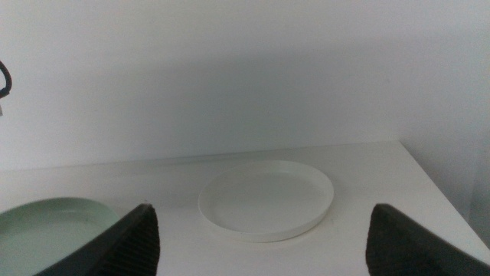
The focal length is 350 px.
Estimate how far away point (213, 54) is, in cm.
58.8
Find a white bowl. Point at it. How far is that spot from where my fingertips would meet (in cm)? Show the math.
Where the fingertips would meet: at (261, 233), depth ≈ 11.9 cm
White bowl: at (266, 198), depth ≈ 48.6 cm
Forward = object depth − fingertip depth = 48.6 − 11.9 = 36.7 cm
Right of the fingertips ≈ 3.1 cm
Down from the fingertips ≈ 5.1 cm
Total distance = √(forward² + right² + down²) = √(36.7² + 3.1² + 5.1²) = 37.2 cm
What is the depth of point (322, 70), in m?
0.59
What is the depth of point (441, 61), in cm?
56.7
